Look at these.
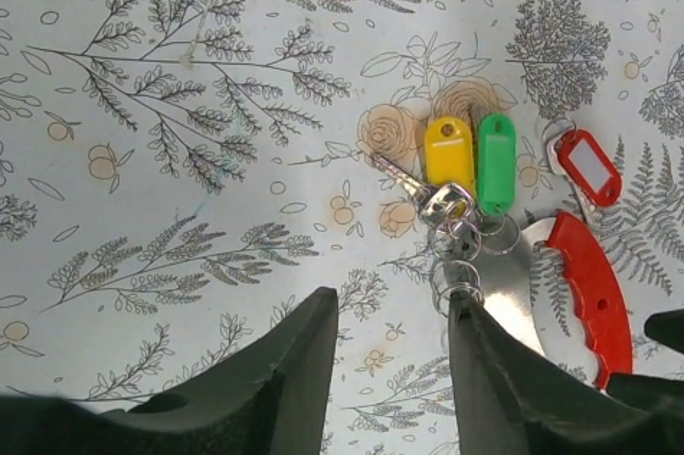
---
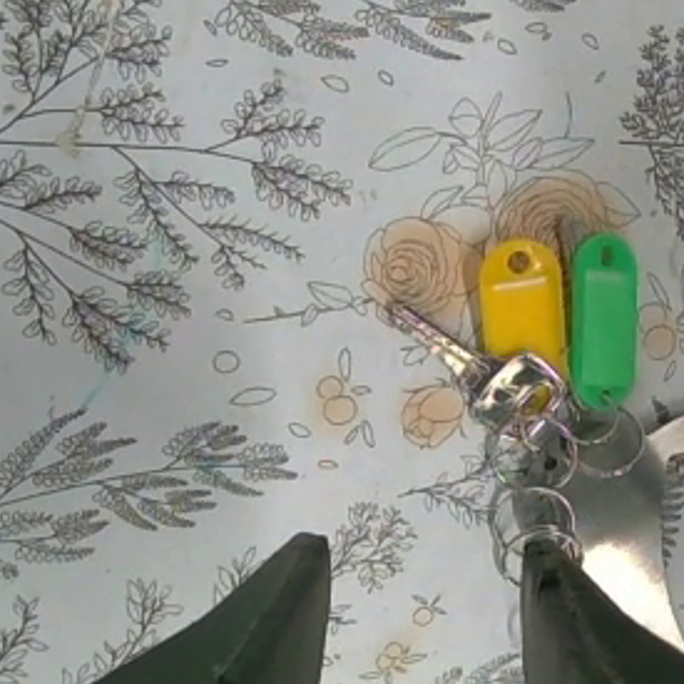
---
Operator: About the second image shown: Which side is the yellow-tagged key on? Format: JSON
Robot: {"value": "right"}
